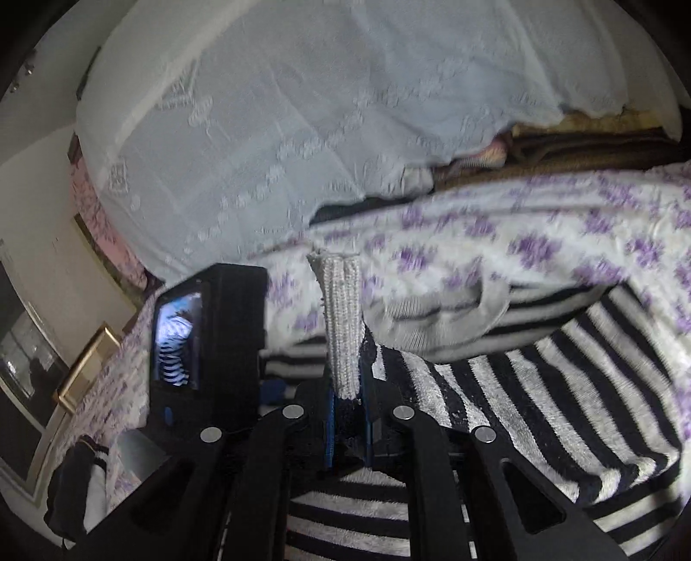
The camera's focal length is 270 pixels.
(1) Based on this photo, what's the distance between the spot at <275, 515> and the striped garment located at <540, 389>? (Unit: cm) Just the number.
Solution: 19.2
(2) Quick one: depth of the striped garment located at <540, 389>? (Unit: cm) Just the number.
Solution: 14.9
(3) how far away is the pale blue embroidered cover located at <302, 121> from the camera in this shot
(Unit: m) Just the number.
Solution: 0.478
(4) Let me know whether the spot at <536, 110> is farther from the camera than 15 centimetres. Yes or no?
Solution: Yes.
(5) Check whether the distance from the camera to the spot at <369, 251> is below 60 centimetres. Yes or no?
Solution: Yes.
